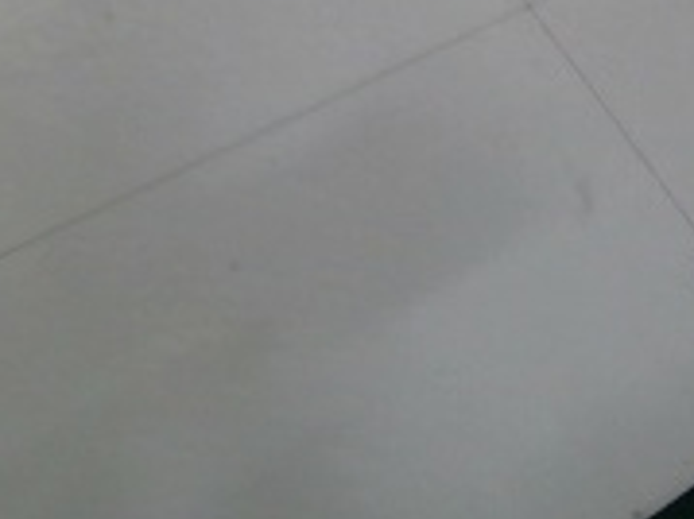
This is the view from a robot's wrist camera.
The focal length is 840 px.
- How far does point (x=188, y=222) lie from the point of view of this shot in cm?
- Roughly 17.8 cm from the viewpoint.
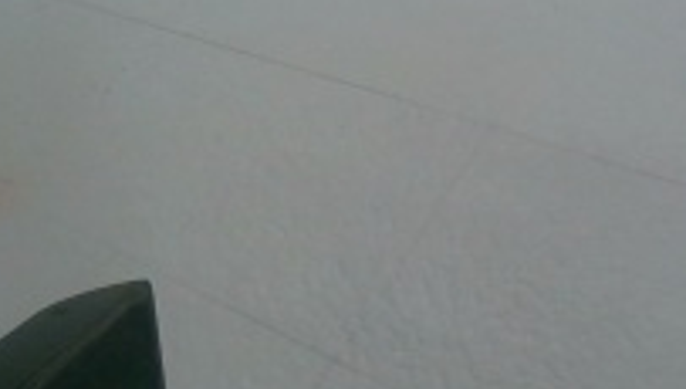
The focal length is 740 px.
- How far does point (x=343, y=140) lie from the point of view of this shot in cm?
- Roughly 25.6 cm from the viewpoint.
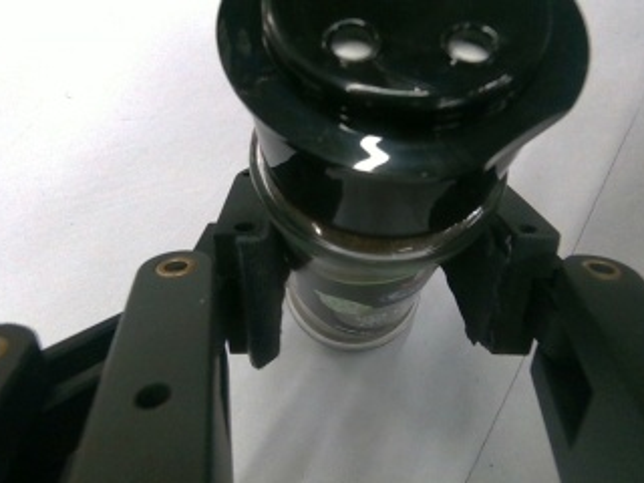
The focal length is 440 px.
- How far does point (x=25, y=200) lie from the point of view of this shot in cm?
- Roughly 15.8 cm from the viewpoint.
